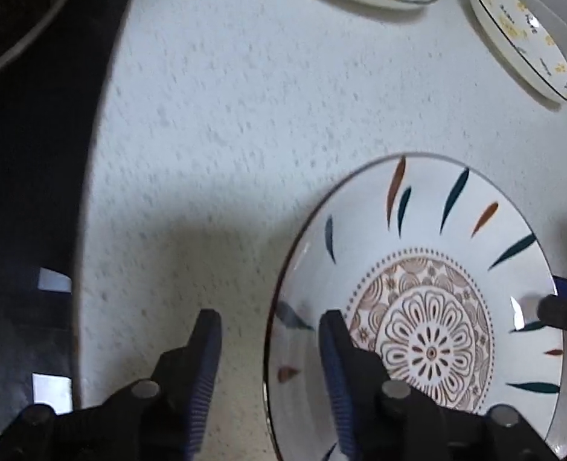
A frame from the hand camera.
Operator: For this photo, is the surface at (332,260) or the surface at (343,410) closer to the camera?
Robot: The surface at (343,410)
Operator: Camera distance of the surface at (118,107), in centimetres?
Robot: Approximately 16.3 cm
Operator: What's the straight distance from the surface at (118,107) over to the surface at (343,410), in centimetres?
Robot: Approximately 16.3 cm
